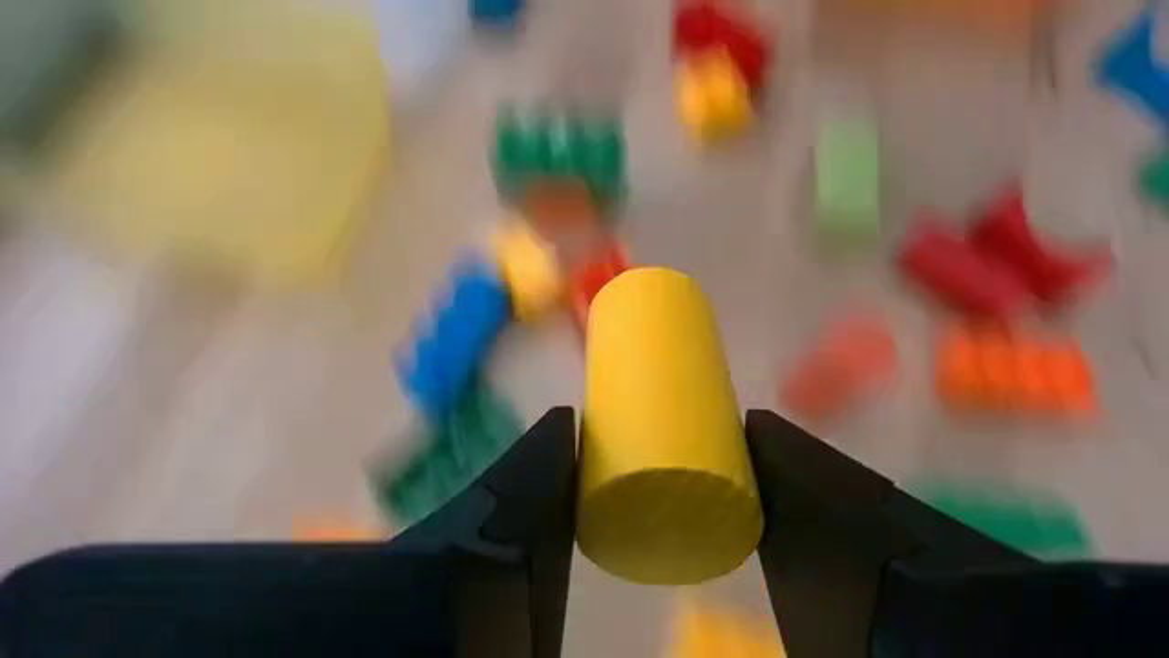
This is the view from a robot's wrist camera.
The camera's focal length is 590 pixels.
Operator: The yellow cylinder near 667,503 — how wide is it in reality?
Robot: 2.5 cm
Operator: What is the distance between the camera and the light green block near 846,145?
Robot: 31.3 cm
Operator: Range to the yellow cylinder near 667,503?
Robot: 8.4 cm
